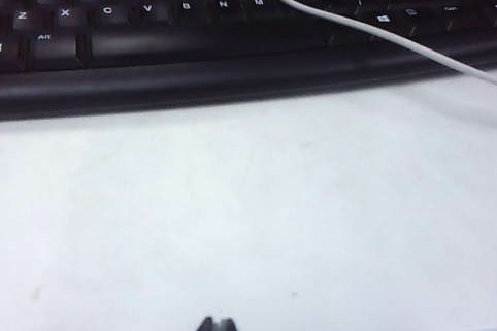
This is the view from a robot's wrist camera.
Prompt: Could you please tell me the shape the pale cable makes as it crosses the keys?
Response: A gentle curve

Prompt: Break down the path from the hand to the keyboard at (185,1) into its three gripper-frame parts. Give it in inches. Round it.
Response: Should be 1 inch left, 1 inch up and 7 inches forward.

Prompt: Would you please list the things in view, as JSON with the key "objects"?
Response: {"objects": ["black keyboard", "white cable", "white surface", "dark gripper tips"]}

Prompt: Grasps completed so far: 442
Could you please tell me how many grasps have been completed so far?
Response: 442 grasps

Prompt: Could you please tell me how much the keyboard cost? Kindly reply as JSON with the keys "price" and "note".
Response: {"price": null, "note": "The price can't be told from the photo."}

